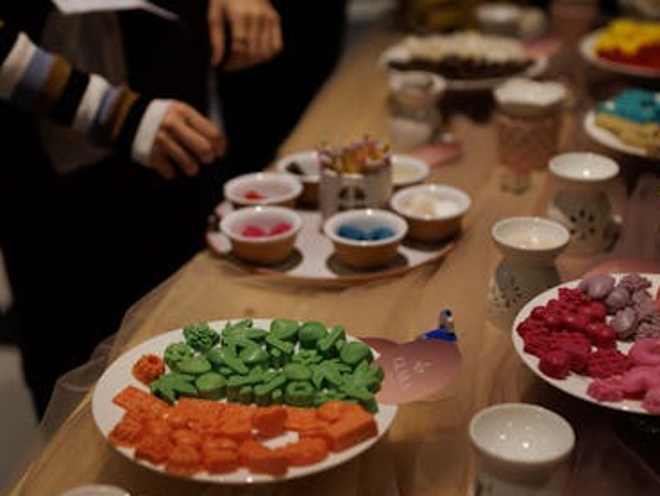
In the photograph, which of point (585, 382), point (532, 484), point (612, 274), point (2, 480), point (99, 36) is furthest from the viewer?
point (2, 480)

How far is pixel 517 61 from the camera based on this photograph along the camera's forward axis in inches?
80.9

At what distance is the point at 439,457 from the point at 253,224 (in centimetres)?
53

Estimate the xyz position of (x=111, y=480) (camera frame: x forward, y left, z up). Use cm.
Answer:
(105, 21, -22)

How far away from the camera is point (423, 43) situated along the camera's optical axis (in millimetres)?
2166

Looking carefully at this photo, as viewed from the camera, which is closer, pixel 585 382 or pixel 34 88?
pixel 585 382

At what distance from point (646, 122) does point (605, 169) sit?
28 cm

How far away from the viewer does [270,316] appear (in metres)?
1.34

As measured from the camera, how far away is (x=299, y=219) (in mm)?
1470

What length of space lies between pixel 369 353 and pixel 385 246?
0.97ft

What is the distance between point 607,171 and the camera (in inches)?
58.5

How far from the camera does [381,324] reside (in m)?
1.30

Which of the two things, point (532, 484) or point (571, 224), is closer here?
point (532, 484)

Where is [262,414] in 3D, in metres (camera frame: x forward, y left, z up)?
(1.03, 0.06, -0.15)

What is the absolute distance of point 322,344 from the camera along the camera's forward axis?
1.15 metres

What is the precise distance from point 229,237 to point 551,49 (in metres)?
1.08

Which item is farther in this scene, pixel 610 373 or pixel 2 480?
pixel 2 480

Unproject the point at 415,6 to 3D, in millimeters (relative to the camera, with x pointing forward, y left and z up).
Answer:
(2458, -194, 545)

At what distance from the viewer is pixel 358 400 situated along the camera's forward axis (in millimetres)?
1058

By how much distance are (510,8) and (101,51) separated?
3.12 ft

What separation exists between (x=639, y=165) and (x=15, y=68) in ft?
3.13

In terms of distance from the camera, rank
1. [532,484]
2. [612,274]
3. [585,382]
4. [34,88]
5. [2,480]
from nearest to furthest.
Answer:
[532,484], [585,382], [612,274], [34,88], [2,480]

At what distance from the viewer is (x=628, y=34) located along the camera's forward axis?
2102 mm
